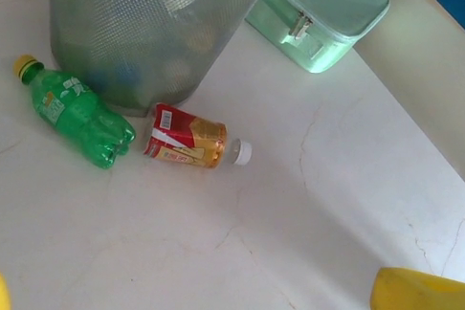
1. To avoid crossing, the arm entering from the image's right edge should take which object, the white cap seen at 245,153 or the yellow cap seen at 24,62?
the white cap
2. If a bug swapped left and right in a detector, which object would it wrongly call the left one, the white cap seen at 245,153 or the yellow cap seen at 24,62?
the white cap
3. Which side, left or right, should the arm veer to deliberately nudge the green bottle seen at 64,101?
left
